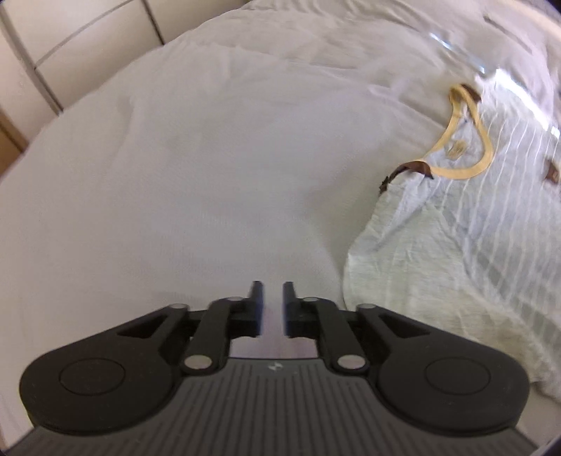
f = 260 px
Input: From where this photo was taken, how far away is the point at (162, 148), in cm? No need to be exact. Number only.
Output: 31
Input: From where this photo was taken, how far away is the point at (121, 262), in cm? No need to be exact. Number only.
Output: 23
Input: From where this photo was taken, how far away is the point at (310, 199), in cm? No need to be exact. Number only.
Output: 24
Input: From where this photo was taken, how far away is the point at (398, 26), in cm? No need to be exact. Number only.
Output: 42
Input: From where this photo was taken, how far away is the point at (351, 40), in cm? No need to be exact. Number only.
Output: 41
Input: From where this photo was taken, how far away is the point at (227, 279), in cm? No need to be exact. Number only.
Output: 21
